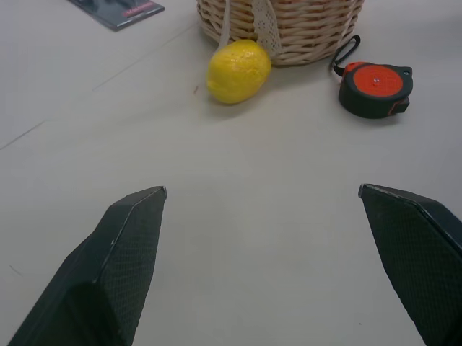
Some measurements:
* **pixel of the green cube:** green cube not found
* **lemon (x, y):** <238, 70>
